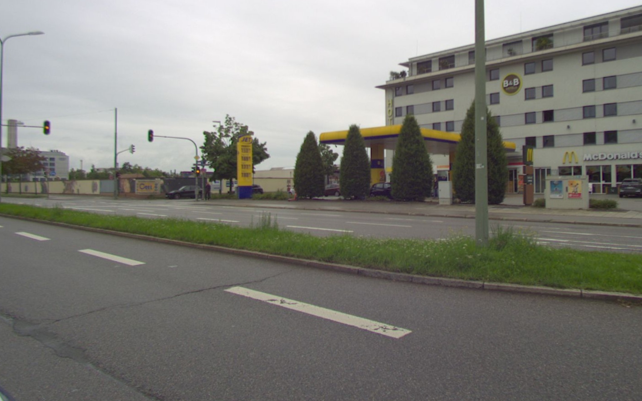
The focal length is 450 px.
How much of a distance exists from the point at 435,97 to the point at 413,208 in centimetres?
3346

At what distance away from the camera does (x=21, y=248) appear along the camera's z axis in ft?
39.1

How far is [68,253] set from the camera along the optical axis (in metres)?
10.9

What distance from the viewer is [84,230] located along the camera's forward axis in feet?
49.6

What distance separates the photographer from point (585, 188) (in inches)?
819

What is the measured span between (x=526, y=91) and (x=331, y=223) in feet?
129

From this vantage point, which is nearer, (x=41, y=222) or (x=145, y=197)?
(x=41, y=222)

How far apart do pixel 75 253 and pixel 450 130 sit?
51667mm

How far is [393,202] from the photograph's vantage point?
99.1ft

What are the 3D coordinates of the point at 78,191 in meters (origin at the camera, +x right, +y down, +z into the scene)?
(-36.66, -1.43, 72.51)

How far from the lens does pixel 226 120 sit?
4747 centimetres

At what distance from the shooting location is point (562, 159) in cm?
4640

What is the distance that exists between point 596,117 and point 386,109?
2734cm

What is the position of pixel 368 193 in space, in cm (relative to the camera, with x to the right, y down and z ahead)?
(354, -48, 3337)

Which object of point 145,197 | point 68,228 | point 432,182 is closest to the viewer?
point 68,228

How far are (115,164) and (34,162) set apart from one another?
57.7 ft

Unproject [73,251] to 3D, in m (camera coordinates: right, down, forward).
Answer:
(-5.73, 1.14, 11.20)

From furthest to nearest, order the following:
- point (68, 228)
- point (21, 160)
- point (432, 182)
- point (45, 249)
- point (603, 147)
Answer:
point (21, 160) → point (603, 147) → point (432, 182) → point (68, 228) → point (45, 249)

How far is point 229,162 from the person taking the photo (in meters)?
45.4

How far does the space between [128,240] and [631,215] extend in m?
19.8

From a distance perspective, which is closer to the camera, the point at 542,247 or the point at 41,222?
the point at 542,247

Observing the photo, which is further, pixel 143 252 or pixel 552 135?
pixel 552 135

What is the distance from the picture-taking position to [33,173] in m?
66.3
